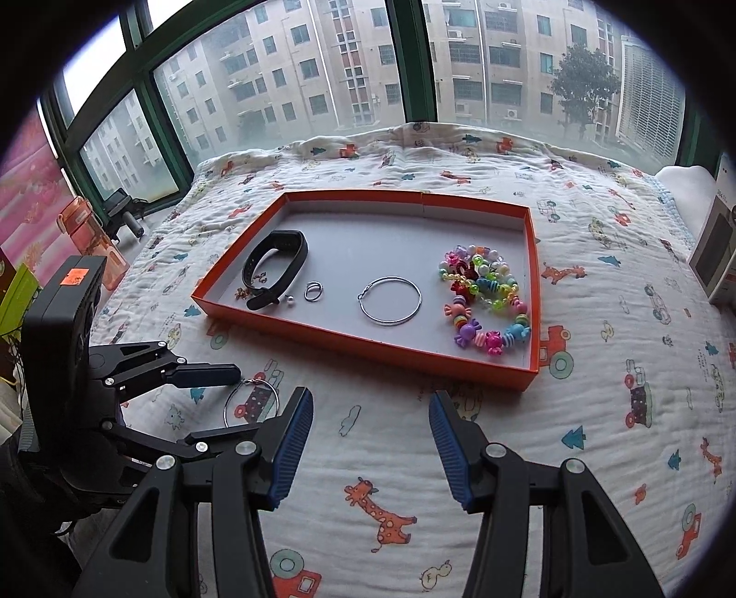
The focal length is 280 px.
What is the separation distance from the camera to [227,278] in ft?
0.92

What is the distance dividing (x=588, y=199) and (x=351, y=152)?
0.40m

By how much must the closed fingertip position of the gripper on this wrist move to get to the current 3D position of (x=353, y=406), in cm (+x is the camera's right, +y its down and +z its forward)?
(-1.2, 2.2, 5.0)

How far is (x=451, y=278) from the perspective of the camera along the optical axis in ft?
0.73

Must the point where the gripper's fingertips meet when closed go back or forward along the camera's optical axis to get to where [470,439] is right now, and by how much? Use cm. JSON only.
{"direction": "back", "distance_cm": 4.6}

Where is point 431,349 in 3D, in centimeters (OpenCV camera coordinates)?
(4.4, 2.2, 19.5)

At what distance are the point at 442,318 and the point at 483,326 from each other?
0.104ft

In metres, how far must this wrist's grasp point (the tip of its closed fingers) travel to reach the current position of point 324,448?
0.06

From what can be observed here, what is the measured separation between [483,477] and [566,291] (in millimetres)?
205

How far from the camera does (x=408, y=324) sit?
212mm

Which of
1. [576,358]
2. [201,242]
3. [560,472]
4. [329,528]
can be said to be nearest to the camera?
[560,472]

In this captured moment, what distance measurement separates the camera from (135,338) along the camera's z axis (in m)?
0.27

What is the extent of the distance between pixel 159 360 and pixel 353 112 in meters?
0.51

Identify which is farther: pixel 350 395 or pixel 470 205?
pixel 470 205

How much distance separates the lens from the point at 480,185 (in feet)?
1.08

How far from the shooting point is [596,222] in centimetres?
24.9

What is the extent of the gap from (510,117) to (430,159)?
19.4 centimetres

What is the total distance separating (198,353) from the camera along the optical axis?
23.2 cm

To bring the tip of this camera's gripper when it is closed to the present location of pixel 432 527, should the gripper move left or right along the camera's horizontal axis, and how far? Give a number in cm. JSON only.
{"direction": "right", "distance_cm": 3.4}

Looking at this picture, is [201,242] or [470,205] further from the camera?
[201,242]

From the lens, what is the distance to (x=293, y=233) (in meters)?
0.27

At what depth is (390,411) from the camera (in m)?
0.17

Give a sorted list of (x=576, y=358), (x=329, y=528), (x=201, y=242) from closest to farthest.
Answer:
(x=329, y=528)
(x=576, y=358)
(x=201, y=242)

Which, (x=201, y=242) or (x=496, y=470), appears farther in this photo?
(x=201, y=242)

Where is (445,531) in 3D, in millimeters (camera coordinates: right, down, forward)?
(42, 118, 119)

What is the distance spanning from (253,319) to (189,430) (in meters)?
0.11

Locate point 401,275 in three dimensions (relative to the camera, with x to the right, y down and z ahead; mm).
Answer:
(28, -37, 245)
